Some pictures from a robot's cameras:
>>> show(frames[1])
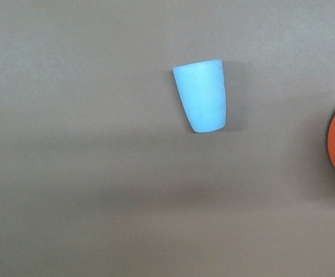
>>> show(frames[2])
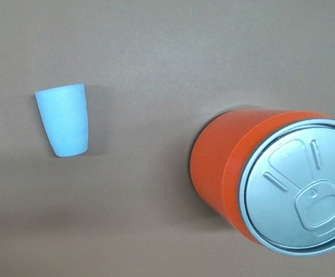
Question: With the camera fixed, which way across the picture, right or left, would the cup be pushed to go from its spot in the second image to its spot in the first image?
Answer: right

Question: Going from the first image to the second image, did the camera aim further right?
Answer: yes

